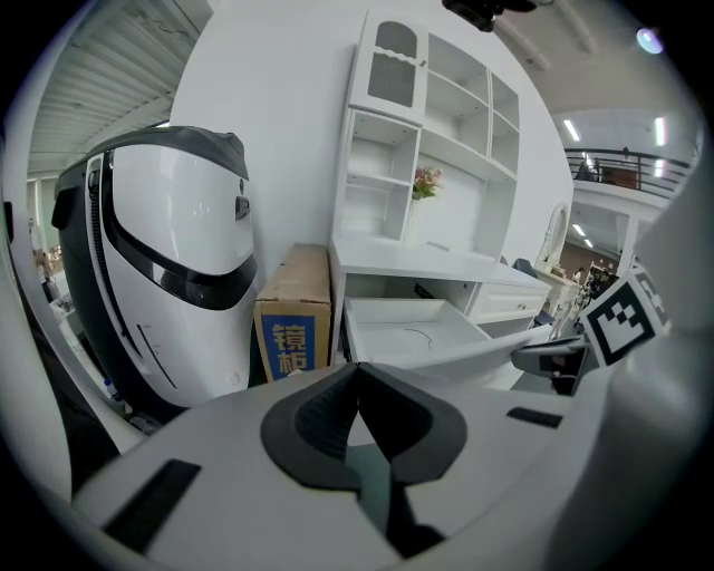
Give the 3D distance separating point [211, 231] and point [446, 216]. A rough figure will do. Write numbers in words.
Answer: One hundred fifteen centimetres.
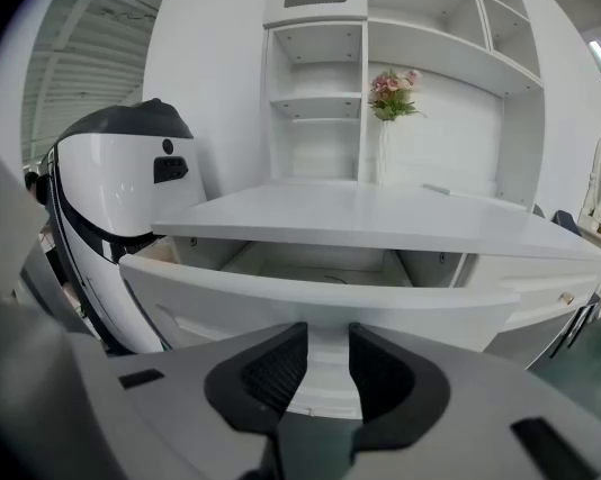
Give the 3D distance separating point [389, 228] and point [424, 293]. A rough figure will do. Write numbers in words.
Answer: Seven centimetres.
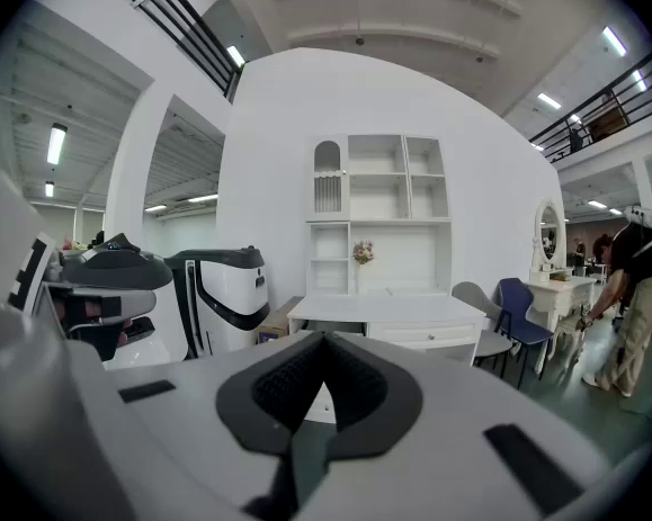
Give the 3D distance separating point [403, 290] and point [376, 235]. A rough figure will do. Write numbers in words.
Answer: Forty-seven centimetres.
